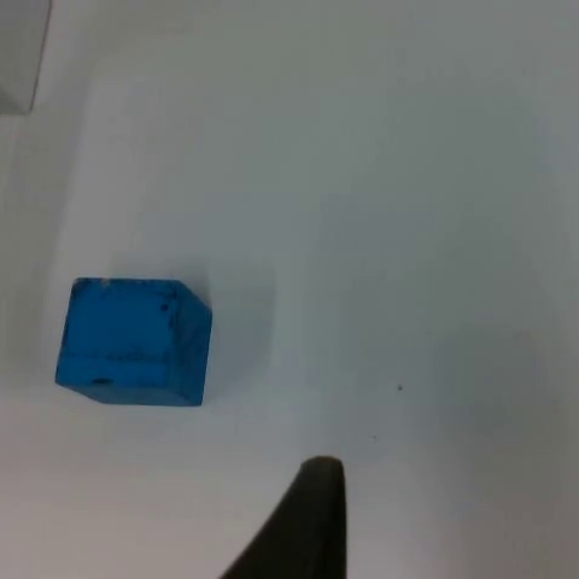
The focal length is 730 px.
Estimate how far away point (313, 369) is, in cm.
36.7
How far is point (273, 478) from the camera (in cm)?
35.1
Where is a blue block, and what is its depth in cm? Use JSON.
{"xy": [134, 343], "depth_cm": 32.5}
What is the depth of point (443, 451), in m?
0.349
